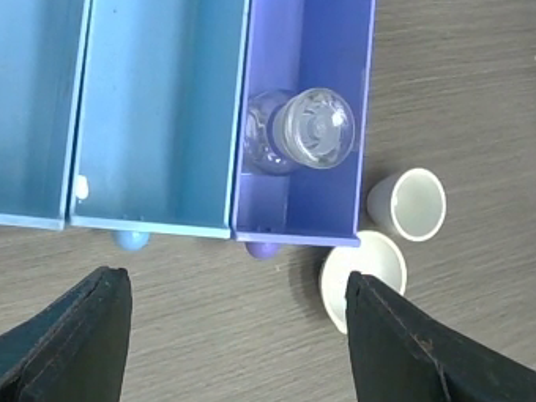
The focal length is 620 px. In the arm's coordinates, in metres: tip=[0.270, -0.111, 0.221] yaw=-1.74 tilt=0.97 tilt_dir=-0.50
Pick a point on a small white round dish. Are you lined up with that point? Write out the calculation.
Small white round dish: at (380, 259)
Going straight down, the gripper lands at: (75, 241)
Offset right in the image ~ 0.191 m
Offset up in the image ~ -0.014 m
Image right, in the arm's axes = (cos(yaw), sin(yaw)) = (cos(-1.74), sin(-1.74)) = (-0.168, -0.986)
Image up, in the arm's axes = (-sin(yaw), cos(yaw)) = (0.986, -0.168)
Move = offset right * image right + offset up * image up = 0.191 * (-0.168, -0.986) + (-0.014) * (0.986, -0.168) = (-0.046, -0.186) m
Target = tip + move = (0.270, -0.111) + (-0.046, -0.186) = (0.224, -0.297) m
Length of the move = sqrt((-0.046)**2 + (-0.186)**2) = 0.192 m
Lined up (within 0.02 m)? 0.192 >= 0.02, so no
